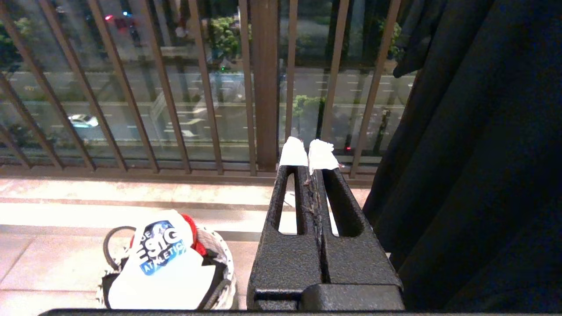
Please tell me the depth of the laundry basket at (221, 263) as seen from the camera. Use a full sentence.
In this image, the depth of the laundry basket at (221, 263) is roughly 87 centimetres.

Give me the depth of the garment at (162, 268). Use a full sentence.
In camera coordinates, the garment at (162, 268) has a depth of 77 centimetres.

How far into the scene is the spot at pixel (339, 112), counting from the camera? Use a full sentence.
From the viewpoint of this photo, the spot at pixel (339, 112) is 96 centimetres away.

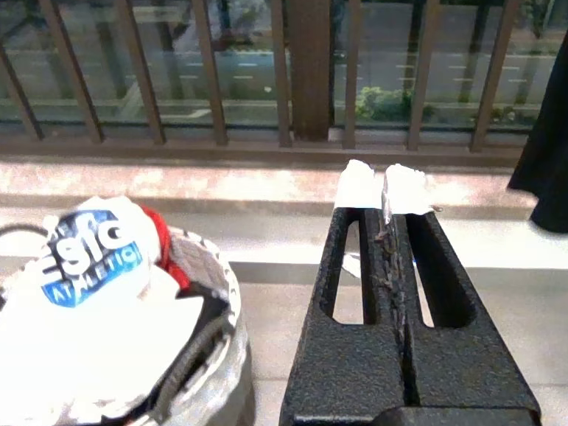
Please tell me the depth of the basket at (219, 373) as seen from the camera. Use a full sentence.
In this image, the depth of the basket at (219, 373) is roughly 65 centimetres.

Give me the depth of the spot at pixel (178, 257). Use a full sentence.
In camera coordinates, the spot at pixel (178, 257) has a depth of 86 centimetres.

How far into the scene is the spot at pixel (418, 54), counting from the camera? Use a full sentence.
From the viewpoint of this photo, the spot at pixel (418, 54) is 83 centimetres away.

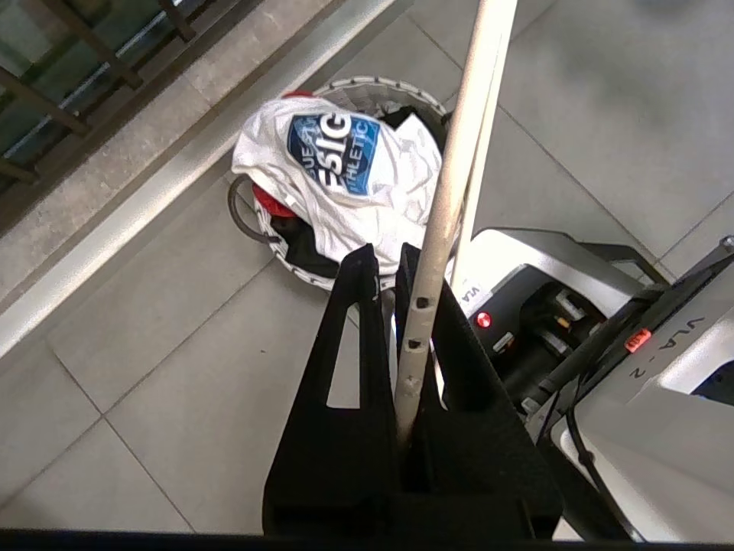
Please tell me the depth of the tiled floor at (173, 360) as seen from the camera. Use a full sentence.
In this image, the depth of the tiled floor at (173, 360) is roughly 120 centimetres.

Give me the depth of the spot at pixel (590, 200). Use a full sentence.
In camera coordinates, the spot at pixel (590, 200) has a depth of 119 centimetres.

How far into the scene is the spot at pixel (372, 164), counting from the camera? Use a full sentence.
From the viewpoint of this photo, the spot at pixel (372, 164) is 80 centimetres away.

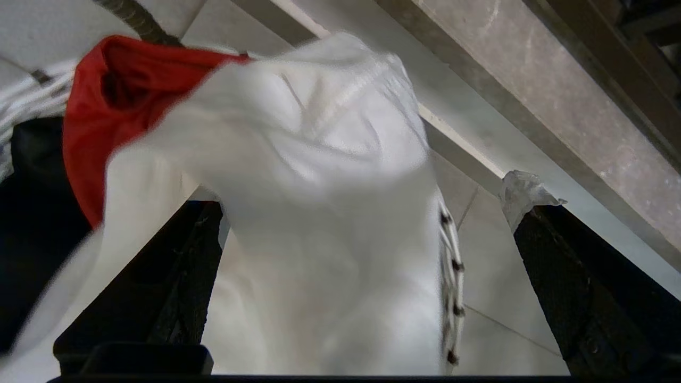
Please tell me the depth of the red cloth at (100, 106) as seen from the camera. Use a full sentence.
In this image, the depth of the red cloth at (100, 106) is roughly 20 centimetres.

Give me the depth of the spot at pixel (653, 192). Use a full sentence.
In camera coordinates, the spot at pixel (653, 192) has a depth of 48 centimetres.

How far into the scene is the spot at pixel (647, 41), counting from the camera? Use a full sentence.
From the viewpoint of this photo, the spot at pixel (647, 41) is 36 centimetres away.

